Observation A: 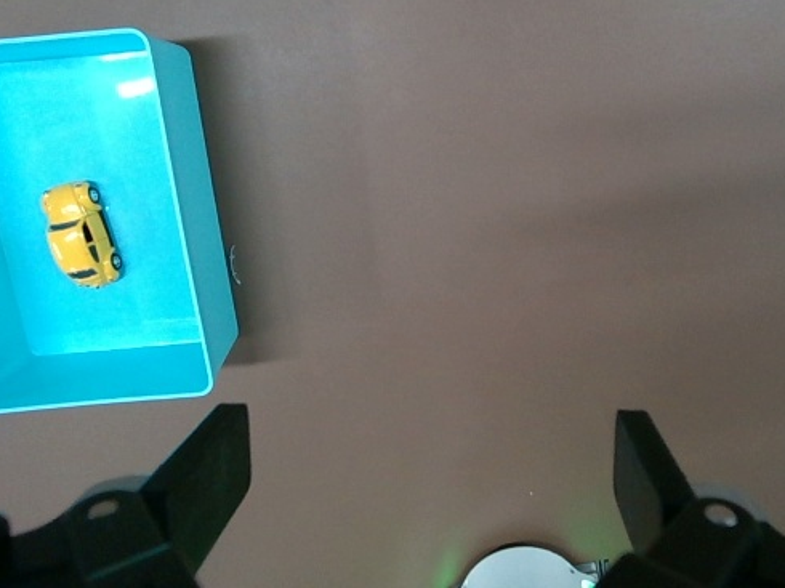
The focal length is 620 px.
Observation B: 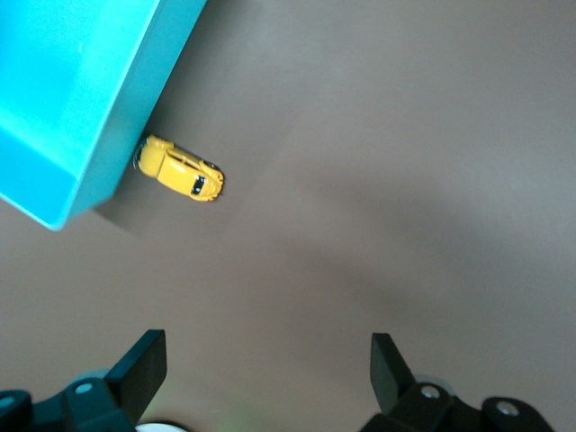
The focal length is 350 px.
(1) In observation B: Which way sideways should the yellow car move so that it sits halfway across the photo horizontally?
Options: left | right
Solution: right
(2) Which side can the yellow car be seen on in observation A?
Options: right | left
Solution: left
